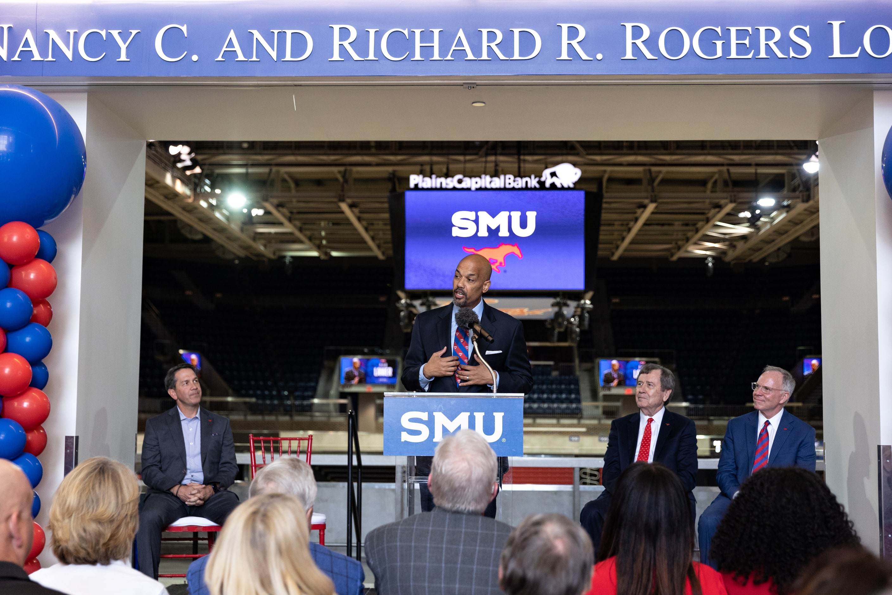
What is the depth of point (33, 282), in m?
3.81
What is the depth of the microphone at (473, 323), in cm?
350.8
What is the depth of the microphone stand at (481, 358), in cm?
356.2
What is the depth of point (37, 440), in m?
3.86
